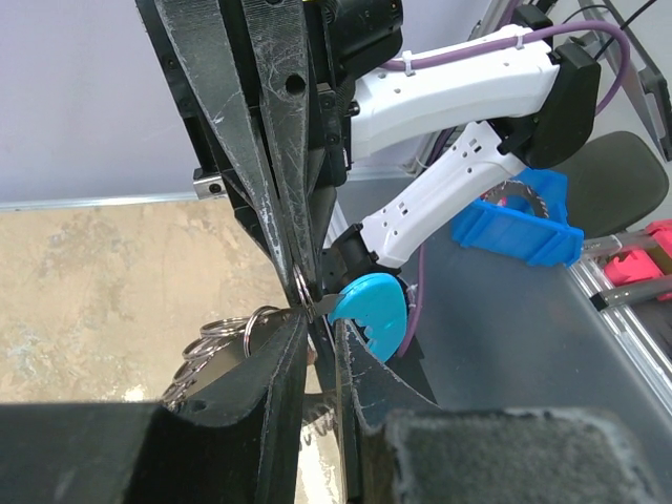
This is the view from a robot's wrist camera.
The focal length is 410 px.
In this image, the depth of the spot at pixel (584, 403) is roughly 63 cm.
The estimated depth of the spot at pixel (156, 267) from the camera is 60 cm.
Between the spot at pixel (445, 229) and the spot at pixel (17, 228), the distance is 69 cm.
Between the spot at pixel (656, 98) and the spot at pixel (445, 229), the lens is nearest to the spot at pixel (656, 98).
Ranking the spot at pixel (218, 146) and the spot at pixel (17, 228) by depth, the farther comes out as the spot at pixel (17, 228).
